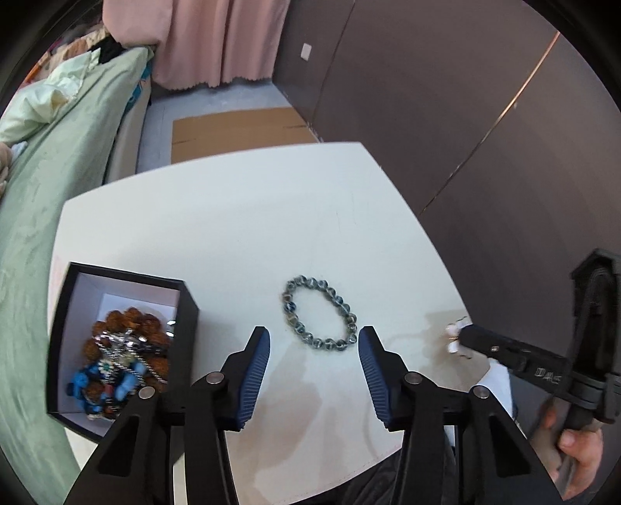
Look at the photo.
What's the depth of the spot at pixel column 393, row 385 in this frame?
7.3 centimetres

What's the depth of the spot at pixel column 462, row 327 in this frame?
18.0 centimetres

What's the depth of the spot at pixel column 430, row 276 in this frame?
24.4 centimetres

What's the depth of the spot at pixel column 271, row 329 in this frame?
18.6 centimetres

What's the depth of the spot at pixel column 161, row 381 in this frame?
12.7 centimetres

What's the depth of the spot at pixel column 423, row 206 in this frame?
64.2 centimetres

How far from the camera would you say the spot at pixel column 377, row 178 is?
29.7 centimetres

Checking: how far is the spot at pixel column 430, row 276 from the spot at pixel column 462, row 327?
7.8 centimetres

